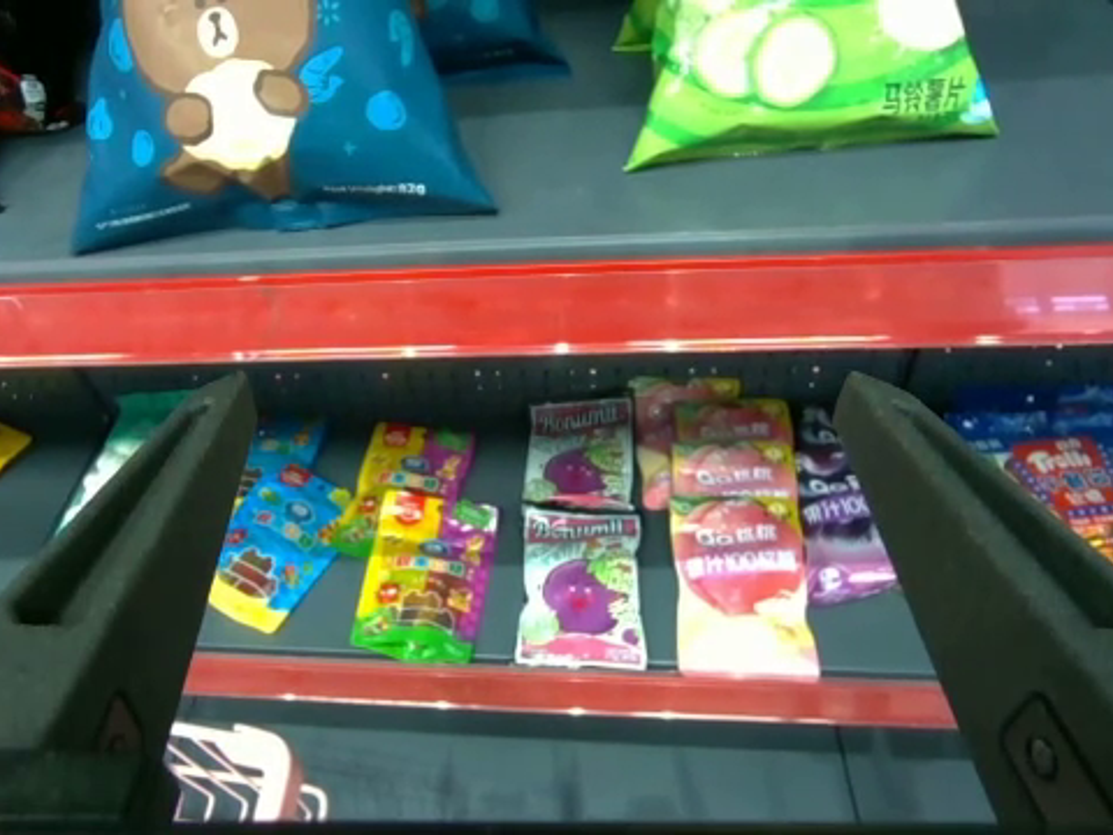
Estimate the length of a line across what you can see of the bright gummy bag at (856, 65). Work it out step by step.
True span ≈ 13.7 cm
Edges: (654, 84), (970, 55)
Span in pixels = √((970 − 654)² + (84 − 55)²) = 317 px
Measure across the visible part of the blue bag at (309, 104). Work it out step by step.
True span ≈ 16.8 cm
Edges: (86, 127), (441, 91)
Span in pixels = √((441 − 86)² + (127 − 91)²) = 357 px
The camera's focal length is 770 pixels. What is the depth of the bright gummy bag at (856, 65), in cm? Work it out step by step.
Distance = focal length × true span / span in pixels = 770 × 13.7 / 317 = 33.3 cm
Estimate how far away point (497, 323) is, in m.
0.340
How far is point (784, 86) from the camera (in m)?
0.348
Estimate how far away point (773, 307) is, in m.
0.324
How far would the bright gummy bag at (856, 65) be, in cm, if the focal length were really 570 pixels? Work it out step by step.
Distance = focal length × true span / span in pixels = 570 × 13.7 / 317 = 24.6 cm
